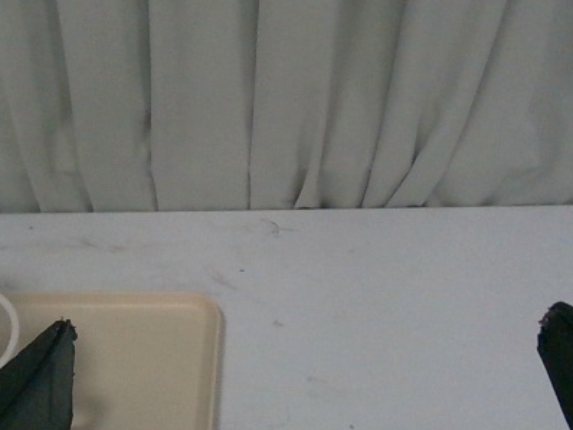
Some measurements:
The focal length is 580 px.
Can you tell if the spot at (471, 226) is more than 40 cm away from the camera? yes
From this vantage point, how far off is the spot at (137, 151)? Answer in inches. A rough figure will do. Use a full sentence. The spot at (137, 151) lies at roughly 22 in from the camera.
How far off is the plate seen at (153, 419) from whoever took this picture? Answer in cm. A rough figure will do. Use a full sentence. Seen from the camera, the plate seen at (153, 419) lies at a depth of 40 cm.
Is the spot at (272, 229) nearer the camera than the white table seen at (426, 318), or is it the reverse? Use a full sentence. When the spot at (272, 229) and the white table seen at (426, 318) are compared by distance to the camera, the closer is the white table seen at (426, 318).
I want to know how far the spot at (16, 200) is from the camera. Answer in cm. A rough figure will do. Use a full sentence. The estimated depth of the spot at (16, 200) from the camera is 61 cm.
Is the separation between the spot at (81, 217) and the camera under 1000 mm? yes
